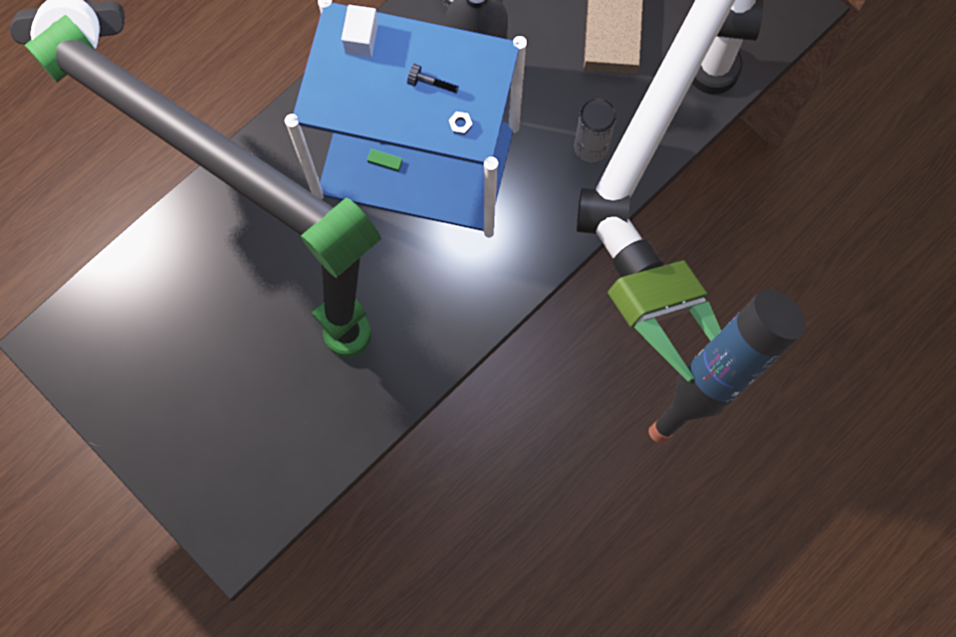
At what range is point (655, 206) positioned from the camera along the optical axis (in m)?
2.726

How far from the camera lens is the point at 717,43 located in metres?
1.972

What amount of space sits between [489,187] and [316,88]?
26.7cm

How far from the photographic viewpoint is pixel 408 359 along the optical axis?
6.552ft

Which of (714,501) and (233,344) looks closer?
(233,344)

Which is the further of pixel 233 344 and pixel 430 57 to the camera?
pixel 233 344

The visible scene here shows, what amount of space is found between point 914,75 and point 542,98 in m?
1.083

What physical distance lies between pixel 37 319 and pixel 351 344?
48.0 cm

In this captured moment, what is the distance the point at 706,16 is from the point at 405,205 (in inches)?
20.92

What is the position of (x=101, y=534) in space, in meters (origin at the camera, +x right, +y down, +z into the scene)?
(-0.724, 0.416, 2.567)

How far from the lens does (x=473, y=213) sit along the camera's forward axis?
2.037 meters

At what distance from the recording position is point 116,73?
1.448 m

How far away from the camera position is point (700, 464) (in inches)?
102.37

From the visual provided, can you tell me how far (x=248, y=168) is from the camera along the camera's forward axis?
1336 mm

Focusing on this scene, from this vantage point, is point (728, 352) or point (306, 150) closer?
point (728, 352)

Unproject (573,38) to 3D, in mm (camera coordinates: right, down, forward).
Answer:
(151, -445, 2121)

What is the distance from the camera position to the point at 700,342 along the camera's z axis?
265.8 cm

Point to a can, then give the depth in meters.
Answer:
(595, 129), 1.943 meters
